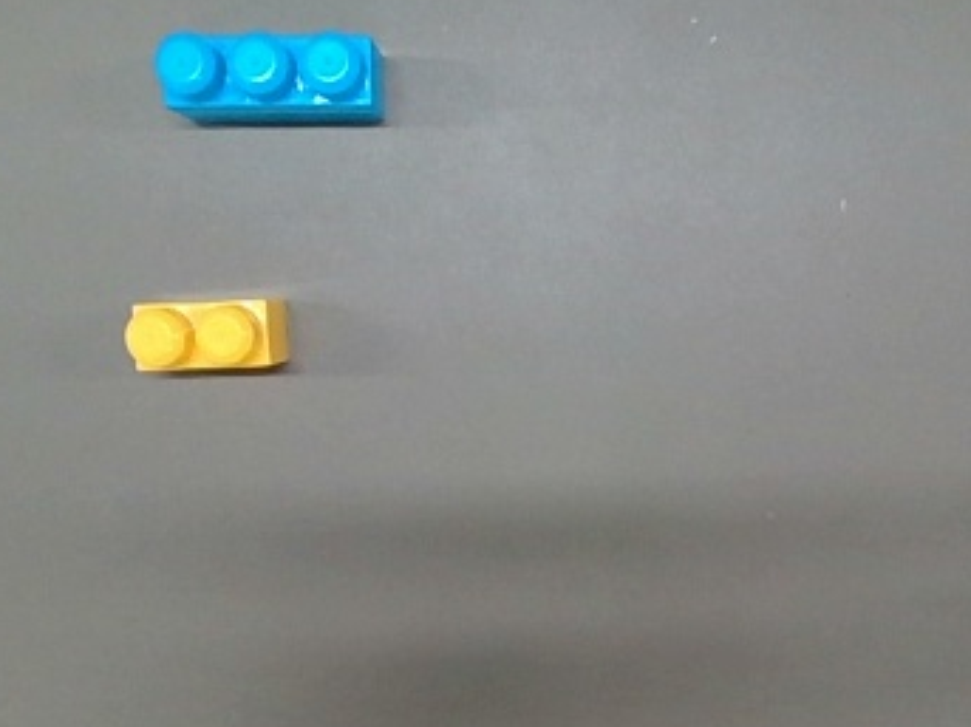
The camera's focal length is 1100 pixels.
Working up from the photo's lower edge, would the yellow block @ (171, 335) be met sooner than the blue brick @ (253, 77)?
yes
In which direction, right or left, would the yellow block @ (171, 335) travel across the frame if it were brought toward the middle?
right
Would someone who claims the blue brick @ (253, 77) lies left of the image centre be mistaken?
no
